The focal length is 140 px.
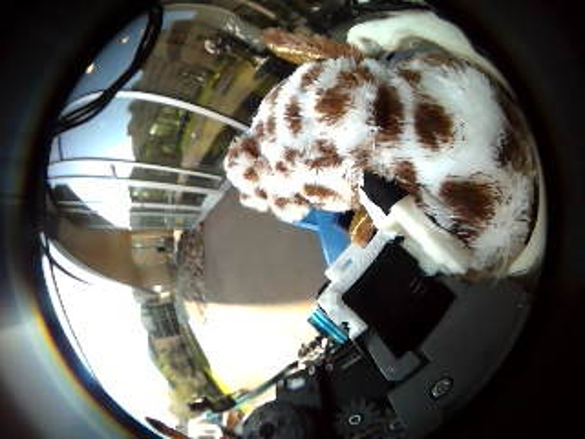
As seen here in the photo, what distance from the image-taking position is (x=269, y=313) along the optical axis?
1674mm

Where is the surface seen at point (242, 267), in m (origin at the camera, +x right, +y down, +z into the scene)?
(-0.799, 0.841, 2.097)

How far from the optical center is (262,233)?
1784 mm

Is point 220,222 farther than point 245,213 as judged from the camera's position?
Yes

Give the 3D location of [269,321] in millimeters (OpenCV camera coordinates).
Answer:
(-314, 1497, 1672)

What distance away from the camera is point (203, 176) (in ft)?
6.751

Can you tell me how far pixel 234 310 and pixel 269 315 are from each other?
1.151 meters

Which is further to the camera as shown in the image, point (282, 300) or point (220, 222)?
point (220, 222)

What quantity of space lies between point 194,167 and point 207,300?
392.6 cm

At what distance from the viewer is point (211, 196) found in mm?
2562

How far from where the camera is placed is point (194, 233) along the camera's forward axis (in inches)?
144.91

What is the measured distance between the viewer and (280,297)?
1.549 meters

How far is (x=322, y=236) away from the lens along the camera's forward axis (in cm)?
42.4

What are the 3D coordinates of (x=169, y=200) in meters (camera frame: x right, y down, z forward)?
(-2.501, -0.320, 2.239)

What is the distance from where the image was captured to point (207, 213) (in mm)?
3144

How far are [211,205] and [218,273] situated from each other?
5.037ft

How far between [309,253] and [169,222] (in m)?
3.800

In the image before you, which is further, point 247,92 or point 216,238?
point 216,238

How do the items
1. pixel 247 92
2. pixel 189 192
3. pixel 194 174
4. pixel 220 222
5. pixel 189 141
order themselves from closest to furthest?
pixel 247 92 < pixel 189 141 < pixel 194 174 < pixel 189 192 < pixel 220 222

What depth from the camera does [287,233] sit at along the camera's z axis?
1.506 meters

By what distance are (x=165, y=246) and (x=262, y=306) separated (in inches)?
204.51

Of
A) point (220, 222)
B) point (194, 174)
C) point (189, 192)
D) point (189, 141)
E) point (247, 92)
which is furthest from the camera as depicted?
point (220, 222)

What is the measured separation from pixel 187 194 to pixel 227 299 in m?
2.291
